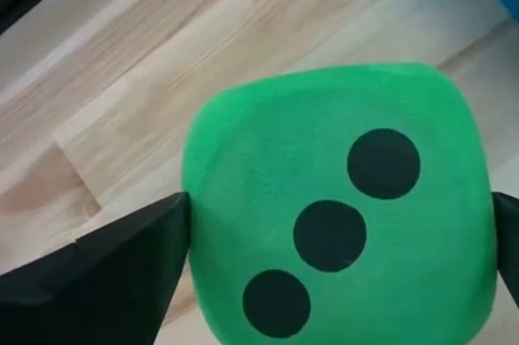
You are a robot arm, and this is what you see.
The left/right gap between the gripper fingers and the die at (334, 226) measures 0.2 cm to the left.
